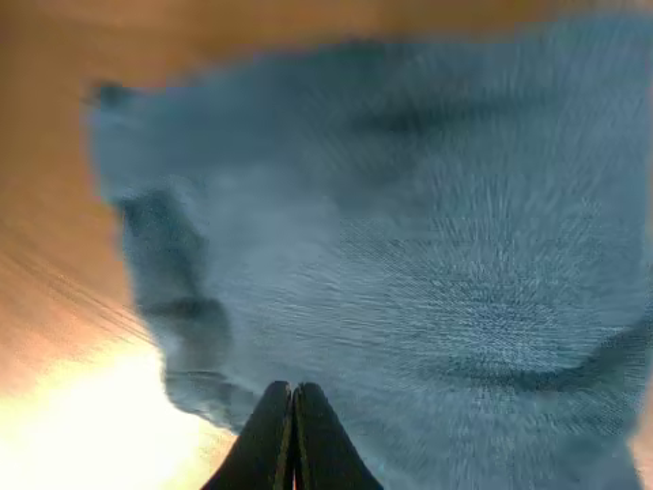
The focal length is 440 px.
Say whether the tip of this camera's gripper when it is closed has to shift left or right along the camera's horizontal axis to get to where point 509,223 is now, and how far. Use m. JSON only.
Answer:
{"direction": "right", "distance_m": 0.104}

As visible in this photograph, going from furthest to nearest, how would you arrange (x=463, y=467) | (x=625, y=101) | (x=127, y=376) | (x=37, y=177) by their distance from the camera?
(x=37, y=177)
(x=127, y=376)
(x=463, y=467)
(x=625, y=101)

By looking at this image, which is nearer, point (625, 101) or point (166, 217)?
point (625, 101)

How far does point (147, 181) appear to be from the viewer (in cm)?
34.9

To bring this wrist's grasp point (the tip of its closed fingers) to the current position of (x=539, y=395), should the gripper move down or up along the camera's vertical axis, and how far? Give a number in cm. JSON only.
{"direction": "down", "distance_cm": 4.5}

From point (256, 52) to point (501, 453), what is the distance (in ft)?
1.000

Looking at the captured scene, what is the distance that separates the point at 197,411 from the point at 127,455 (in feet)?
0.354

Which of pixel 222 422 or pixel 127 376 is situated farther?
pixel 127 376

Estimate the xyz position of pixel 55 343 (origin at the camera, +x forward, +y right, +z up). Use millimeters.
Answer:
(433, -280, -102)

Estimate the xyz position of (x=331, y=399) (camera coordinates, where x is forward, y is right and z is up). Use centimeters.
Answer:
(29.0, 0.3, -10.1)

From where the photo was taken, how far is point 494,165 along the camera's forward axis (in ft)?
0.788

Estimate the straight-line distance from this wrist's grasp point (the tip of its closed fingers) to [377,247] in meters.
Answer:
0.185

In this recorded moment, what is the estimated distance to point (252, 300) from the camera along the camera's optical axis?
31.5 centimetres

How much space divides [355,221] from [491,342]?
0.103 m

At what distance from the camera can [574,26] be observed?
0.226m

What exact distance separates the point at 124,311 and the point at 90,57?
0.245 m

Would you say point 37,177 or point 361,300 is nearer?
point 361,300

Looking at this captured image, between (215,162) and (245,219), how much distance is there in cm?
4.9

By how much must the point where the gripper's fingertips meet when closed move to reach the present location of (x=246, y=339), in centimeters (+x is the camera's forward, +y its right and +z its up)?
(22.3, -5.0, -3.4)

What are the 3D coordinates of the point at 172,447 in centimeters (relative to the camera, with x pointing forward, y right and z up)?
(36.2, -13.0, -17.0)

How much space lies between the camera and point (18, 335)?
463mm

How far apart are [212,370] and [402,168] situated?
0.668ft

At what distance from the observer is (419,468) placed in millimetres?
267

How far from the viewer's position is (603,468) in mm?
231

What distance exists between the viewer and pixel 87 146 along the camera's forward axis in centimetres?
40.8

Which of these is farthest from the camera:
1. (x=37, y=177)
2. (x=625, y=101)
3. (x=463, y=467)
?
(x=37, y=177)

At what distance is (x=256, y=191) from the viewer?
1.015ft
